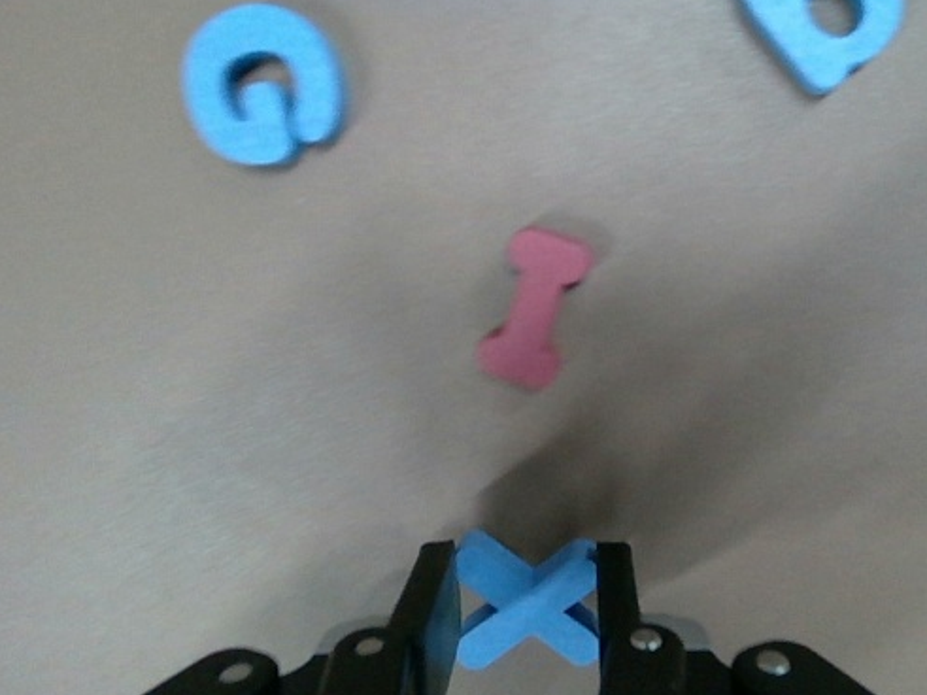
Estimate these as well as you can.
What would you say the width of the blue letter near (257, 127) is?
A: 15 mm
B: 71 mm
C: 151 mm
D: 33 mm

D

